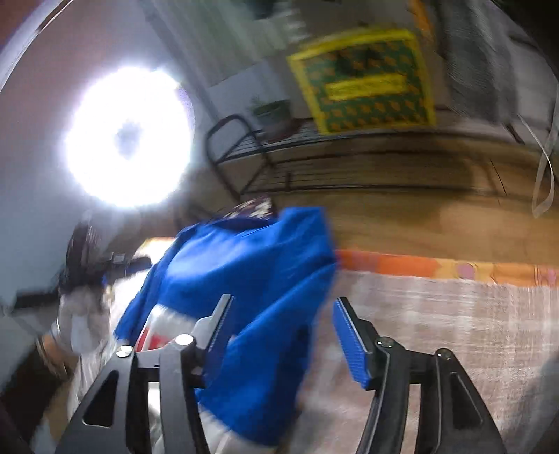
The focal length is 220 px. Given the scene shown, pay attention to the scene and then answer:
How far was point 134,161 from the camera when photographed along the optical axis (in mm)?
378

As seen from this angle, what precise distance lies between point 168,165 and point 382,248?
1.846 feet

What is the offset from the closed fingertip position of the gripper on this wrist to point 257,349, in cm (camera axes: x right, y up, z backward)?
(-1.6, -3.5, -0.1)

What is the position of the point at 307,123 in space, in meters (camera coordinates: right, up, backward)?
(0.103, 0.441, -0.713)

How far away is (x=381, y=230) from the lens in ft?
1.83

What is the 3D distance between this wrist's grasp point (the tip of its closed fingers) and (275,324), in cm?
2.2

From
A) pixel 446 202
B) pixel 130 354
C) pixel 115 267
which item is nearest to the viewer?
pixel 130 354

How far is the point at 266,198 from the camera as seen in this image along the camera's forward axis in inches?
23.12

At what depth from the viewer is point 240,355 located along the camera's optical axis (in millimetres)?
127

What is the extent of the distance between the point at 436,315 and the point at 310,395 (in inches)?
4.18

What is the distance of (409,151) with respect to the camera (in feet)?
2.30

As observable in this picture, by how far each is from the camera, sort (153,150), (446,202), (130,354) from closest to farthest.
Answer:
(130,354), (153,150), (446,202)

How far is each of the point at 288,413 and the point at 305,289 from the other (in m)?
0.10

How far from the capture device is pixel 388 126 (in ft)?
1.52

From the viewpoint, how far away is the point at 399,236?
0.52 meters

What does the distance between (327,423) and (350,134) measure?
0.63 m

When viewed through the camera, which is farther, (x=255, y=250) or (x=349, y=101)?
(x=349, y=101)

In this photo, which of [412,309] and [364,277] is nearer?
[412,309]

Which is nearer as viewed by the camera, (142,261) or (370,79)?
(142,261)

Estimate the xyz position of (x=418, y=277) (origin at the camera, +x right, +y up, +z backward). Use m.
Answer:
(0.109, -0.028, -0.144)

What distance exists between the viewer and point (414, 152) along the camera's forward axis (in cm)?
68.9

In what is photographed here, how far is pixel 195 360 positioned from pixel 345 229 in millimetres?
597

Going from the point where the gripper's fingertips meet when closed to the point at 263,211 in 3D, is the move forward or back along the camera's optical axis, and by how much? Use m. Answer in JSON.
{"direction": "forward", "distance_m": 0.419}

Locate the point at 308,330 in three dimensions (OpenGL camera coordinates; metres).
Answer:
(0.021, -0.067, -0.150)

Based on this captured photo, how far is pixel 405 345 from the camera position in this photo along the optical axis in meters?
0.12

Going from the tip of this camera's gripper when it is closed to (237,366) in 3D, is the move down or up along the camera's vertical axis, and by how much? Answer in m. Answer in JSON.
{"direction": "down", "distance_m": 0.047}

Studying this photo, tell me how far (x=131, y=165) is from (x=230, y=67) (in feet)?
1.54
